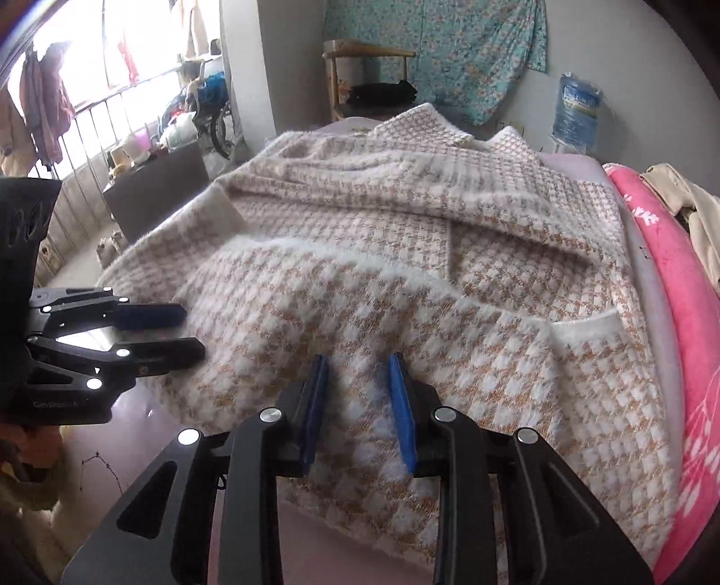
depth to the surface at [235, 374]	11.7 centimeters.
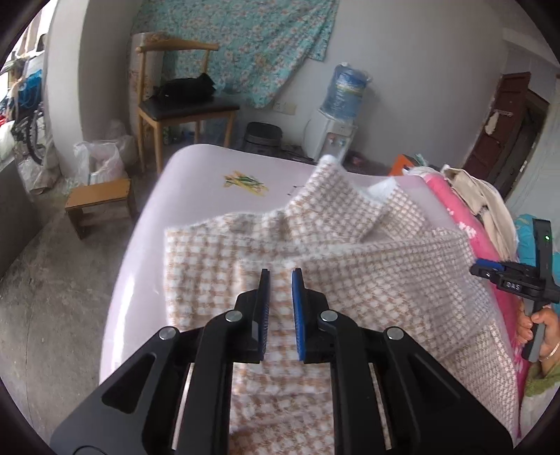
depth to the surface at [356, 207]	28.9 centimeters.
